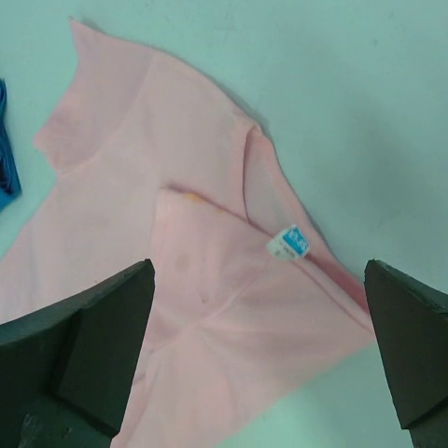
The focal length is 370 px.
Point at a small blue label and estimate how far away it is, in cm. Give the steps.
Position in the image: (290, 242)
Edge pixels: (274, 256), (304, 235)
Size in pixels = √((304 − 274)² + (256 − 235)²) = 37 px
True size ≈ 2.9 cm
Distance = focal length × true size ÷ size in pixels = 370 × 2.9 ÷ 37 = 29.0 cm
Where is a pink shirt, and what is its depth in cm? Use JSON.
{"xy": [192, 280], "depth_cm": 33.0}
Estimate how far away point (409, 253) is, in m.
0.24
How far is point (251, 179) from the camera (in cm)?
29.7
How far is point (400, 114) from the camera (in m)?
0.24
